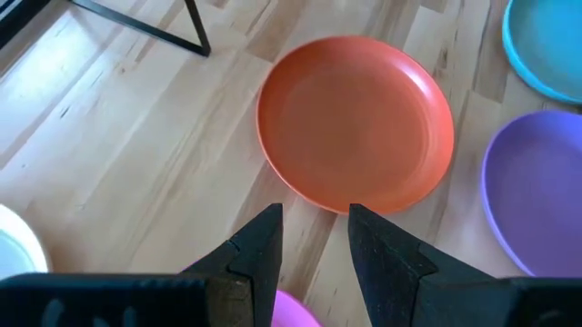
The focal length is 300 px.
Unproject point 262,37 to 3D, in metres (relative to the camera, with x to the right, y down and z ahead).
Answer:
(-0.037, -0.156, 0.356)

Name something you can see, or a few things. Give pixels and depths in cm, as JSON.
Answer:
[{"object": "orange plate", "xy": [354, 123], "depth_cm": 31.7}]

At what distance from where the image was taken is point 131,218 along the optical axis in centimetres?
27.5

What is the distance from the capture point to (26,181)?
27.9 centimetres

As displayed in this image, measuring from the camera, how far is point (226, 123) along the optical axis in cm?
31.5

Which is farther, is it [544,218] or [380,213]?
[544,218]

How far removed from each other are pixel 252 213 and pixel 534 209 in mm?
290

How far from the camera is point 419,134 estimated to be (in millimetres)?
315

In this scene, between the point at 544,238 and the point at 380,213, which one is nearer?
the point at 380,213

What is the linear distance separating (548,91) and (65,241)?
0.528m

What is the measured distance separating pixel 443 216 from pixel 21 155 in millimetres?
424

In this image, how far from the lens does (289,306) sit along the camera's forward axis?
24.3 cm

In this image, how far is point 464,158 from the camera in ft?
1.052

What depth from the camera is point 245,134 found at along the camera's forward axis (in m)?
0.311

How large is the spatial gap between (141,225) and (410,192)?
0.846ft

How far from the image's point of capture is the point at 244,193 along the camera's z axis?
0.290m

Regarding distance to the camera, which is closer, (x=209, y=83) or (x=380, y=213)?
(x=380, y=213)

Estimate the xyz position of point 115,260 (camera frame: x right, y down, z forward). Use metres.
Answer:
(-0.159, 0.085, 0.262)
